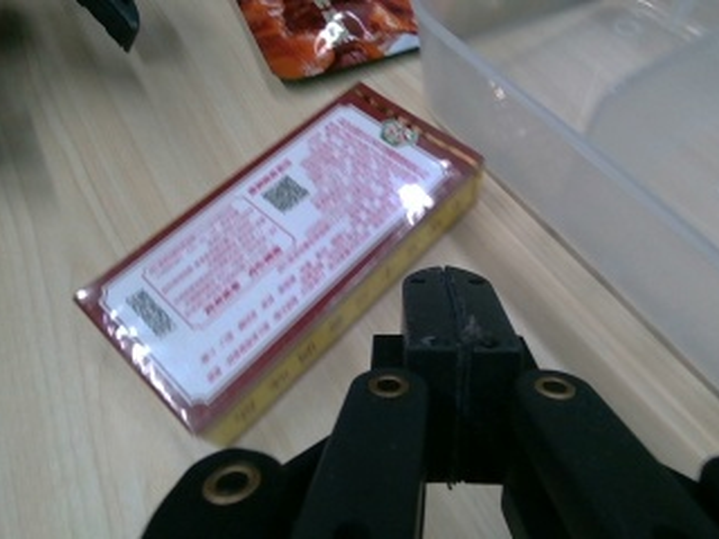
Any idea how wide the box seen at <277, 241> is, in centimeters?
Roughly 6.2 cm.

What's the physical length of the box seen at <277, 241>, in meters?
Estimated 0.117 m.

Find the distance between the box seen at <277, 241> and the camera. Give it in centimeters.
It's about 14.9 cm away.

